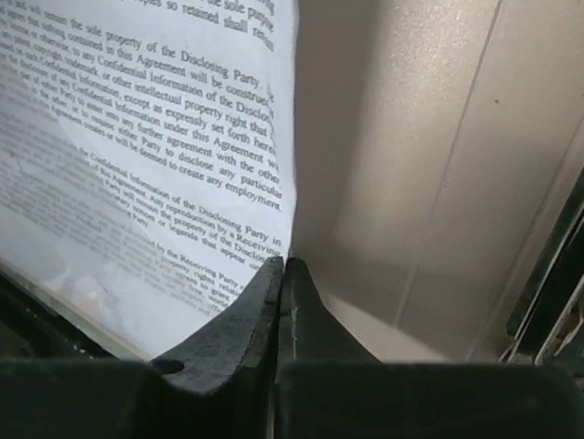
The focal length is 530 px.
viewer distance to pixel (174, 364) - 7.5 cm
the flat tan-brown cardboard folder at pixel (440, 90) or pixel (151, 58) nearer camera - the flat tan-brown cardboard folder at pixel (440, 90)
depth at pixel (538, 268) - 11.0 cm
